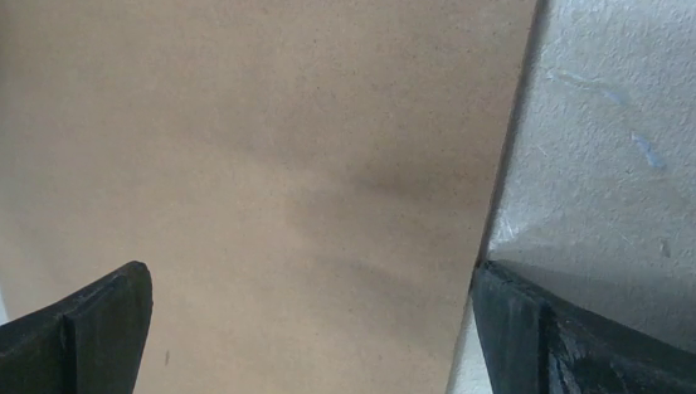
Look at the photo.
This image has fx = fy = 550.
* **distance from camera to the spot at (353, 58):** 152 mm
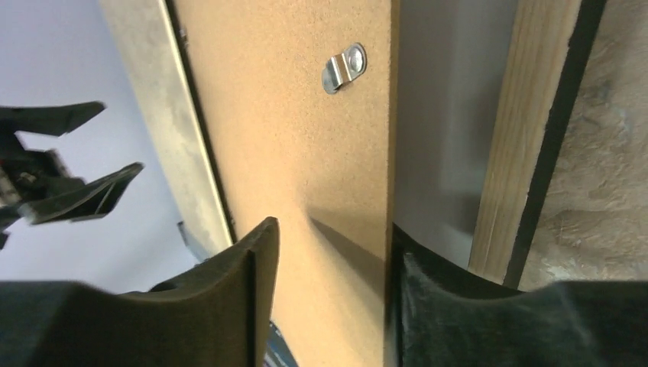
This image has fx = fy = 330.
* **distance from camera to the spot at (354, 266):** 130 mm
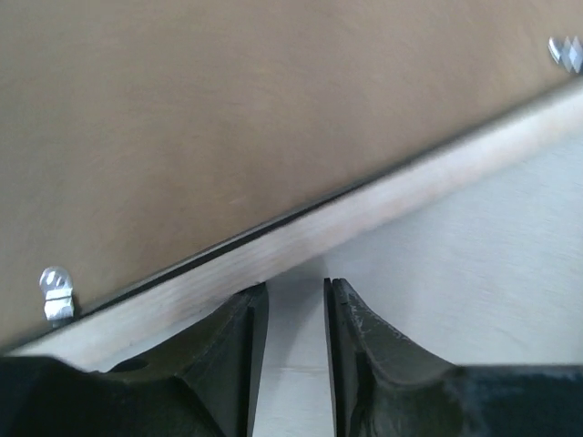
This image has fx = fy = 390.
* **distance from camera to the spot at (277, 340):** 160 mm
